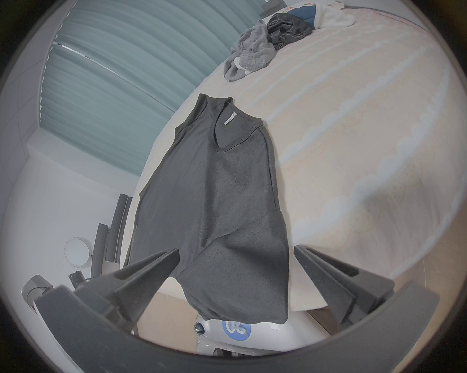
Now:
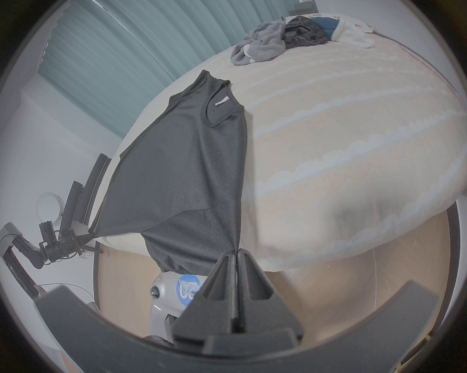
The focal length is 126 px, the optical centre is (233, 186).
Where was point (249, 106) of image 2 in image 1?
[266, 119]
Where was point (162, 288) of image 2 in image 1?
[206, 324]
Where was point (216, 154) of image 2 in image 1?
[248, 189]
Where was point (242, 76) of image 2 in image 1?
[244, 91]
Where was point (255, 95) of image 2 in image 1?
[267, 107]
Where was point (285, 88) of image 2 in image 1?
[298, 91]
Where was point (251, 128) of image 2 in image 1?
[279, 148]
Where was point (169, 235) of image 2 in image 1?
[213, 290]
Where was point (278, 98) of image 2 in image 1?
[296, 105]
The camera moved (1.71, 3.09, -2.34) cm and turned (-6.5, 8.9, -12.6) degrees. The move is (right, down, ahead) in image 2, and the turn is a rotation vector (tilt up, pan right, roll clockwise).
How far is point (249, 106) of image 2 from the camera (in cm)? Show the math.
Match in image 1: (266, 119)
Lens distortion: too large to triangulate
Estimated depth ~ 19.1 cm
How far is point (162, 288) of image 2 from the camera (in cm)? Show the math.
Match in image 1: (206, 324)
Lens distortion: too large to triangulate
Estimated depth ~ 29.8 cm
